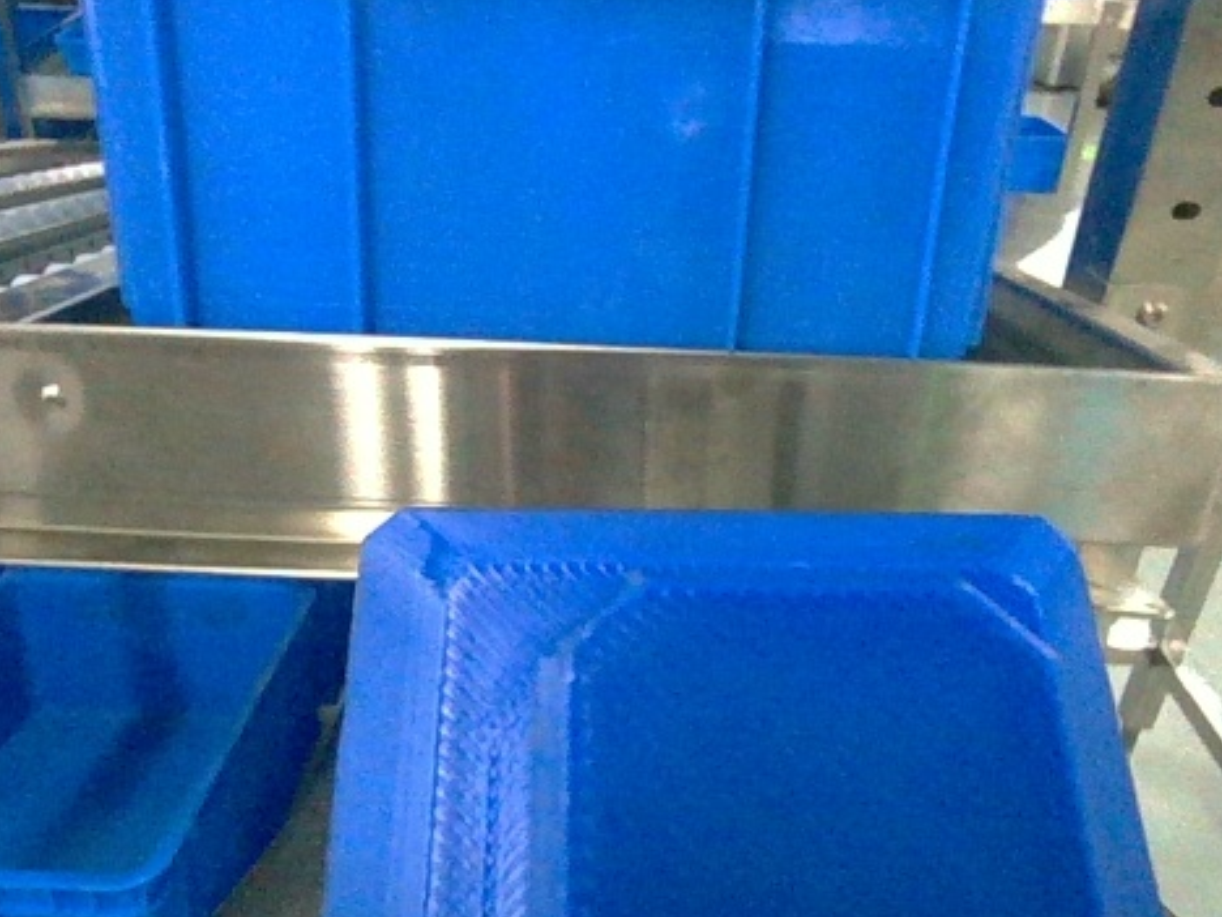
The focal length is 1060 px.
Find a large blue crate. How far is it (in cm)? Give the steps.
Pixel: (554, 95)
Edge pixels: (94, 74), (1017, 111)
Apparent size = √((1017 − 94)² + (111 − 74)²) = 924 px
Actual size ≈ 31.1 cm
Distance from the camera = focal length × actual size ÷ apparent size = 1060 × 31.1 ÷ 924 = 35.7 cm
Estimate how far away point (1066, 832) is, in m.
0.062
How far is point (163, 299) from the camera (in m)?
0.386
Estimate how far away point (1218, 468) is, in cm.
39.1
